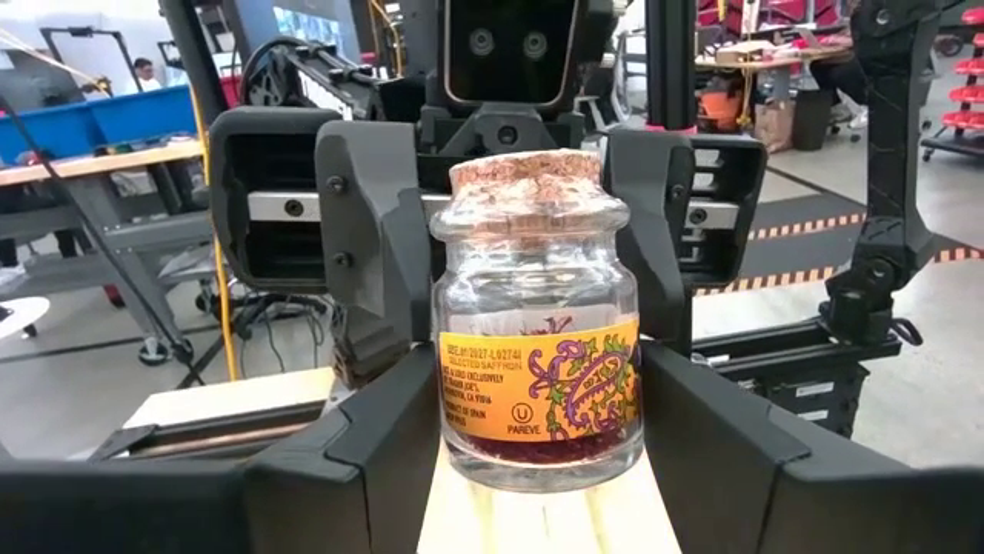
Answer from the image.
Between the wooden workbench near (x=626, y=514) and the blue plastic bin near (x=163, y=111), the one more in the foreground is the wooden workbench.
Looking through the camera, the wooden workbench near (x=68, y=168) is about 198 cm away.
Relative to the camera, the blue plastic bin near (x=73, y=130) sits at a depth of 209 cm.
